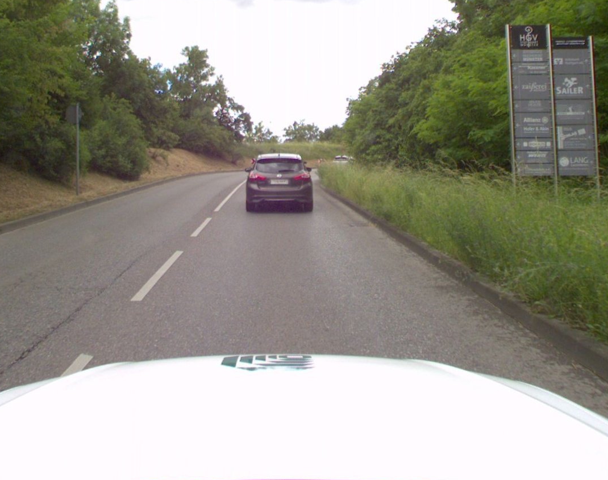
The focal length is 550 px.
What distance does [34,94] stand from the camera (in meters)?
12.9

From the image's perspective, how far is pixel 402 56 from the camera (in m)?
23.8

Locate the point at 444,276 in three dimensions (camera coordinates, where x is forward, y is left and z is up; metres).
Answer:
(7.10, -1.69, -0.39)

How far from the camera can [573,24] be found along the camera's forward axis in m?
11.0

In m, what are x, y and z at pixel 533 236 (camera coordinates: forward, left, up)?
(5.37, -2.11, 0.07)

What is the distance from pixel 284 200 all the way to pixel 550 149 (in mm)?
6259

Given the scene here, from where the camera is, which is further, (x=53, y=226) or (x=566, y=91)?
(x=53, y=226)

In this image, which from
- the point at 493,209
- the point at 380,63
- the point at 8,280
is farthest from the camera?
the point at 380,63

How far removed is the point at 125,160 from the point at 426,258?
20039 mm

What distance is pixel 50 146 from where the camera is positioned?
17285 millimetres

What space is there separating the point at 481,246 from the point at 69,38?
22499mm

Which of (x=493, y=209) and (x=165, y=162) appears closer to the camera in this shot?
(x=493, y=209)

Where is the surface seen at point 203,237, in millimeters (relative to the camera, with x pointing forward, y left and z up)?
(10105, 1869, 82)

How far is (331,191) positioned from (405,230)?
35.2 ft

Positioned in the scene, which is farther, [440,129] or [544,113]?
[440,129]

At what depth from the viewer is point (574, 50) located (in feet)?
30.3

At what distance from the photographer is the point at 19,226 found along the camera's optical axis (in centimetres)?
1083

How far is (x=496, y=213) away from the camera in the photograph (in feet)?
20.8

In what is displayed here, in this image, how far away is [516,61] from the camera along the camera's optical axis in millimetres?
9251

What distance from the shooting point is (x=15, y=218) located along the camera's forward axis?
36.1ft

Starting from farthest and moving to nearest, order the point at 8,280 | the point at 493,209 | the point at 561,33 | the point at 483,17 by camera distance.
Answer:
the point at 483,17 → the point at 561,33 → the point at 8,280 → the point at 493,209

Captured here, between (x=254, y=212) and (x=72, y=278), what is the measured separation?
25.6 feet

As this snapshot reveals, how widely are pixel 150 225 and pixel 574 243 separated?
893cm
